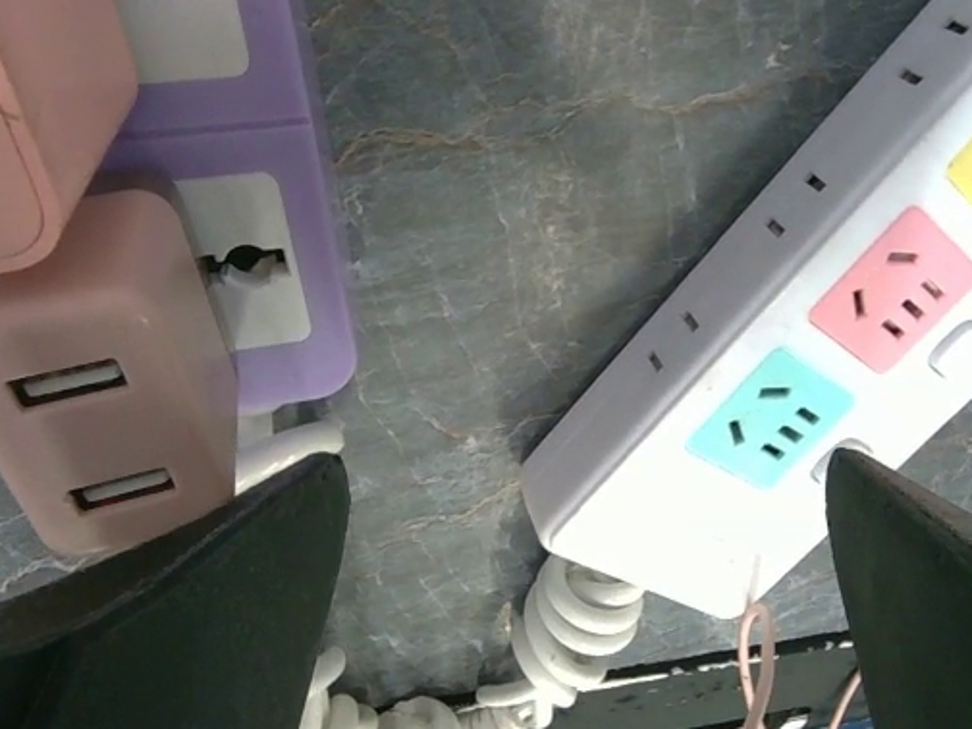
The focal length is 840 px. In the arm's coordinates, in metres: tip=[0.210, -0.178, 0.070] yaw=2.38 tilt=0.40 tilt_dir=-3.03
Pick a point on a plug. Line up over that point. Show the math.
Plug: pixel (78, 351)
Spot straight below the gripper: (513, 306)
Offset right in the image ~ -0.066 m
Offset up in the image ~ 0.045 m, after correcting for the viewing angle (in raw pixels, the point is below the landing spot)
Image right, in the arm's axes = (cos(yaw), sin(yaw)) = (cos(2.38), sin(2.38)) = (-0.724, 0.690)
Image up, in the arm's axes = (-sin(yaw), cos(yaw)) = (-0.690, -0.724)
Move = offset right * image right + offset up * image up = -0.066 * (-0.724, 0.690) + 0.045 * (-0.690, -0.724) = (0.017, -0.078) m
Target = tip + move = (0.210, -0.178) + (0.017, -0.078) = (0.227, -0.256) m
Distance to move = sqrt(0.017**2 + (-0.078)**2) = 0.080 m
Lined up before the move (within 0.02 m)? 0.080 >= 0.02, so no
